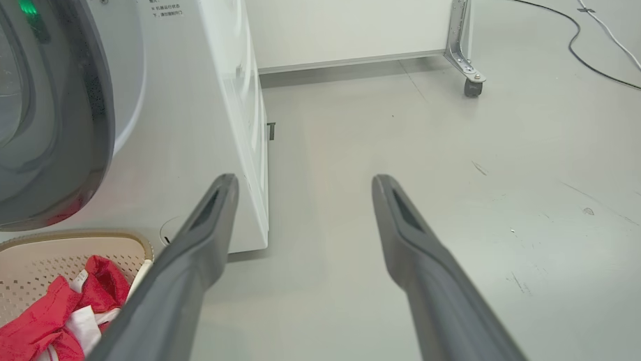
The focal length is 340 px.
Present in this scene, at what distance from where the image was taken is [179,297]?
7.0cm

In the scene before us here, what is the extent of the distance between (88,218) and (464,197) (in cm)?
66.5

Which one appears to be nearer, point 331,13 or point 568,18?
point 331,13

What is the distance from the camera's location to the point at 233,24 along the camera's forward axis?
0.518 m

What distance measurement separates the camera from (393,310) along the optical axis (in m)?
0.533

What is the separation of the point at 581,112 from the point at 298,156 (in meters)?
0.728

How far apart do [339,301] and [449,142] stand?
0.488 metres

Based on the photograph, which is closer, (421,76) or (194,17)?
(194,17)

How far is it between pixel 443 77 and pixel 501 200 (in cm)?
52.0

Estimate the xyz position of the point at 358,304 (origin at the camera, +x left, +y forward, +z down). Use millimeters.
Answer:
(-58, 541, 193)

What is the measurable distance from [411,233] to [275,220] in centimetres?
59.5

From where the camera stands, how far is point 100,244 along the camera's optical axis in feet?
1.598

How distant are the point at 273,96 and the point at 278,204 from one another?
456 mm

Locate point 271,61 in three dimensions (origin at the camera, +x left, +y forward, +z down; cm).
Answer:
(14.4, 98.7, -35.0)

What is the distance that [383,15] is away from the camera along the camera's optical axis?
3.069 feet

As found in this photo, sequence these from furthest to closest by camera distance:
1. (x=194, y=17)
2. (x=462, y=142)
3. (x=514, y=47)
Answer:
1. (x=514, y=47)
2. (x=462, y=142)
3. (x=194, y=17)

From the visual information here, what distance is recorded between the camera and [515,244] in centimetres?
61.6

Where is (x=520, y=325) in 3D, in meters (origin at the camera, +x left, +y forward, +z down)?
(-0.288, 0.512, 0.208)

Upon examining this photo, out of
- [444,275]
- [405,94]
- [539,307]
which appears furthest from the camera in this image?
[405,94]

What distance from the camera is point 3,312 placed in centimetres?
46.9

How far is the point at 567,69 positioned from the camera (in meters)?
1.071

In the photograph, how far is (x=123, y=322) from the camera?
0.061 metres

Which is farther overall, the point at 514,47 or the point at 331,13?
the point at 514,47
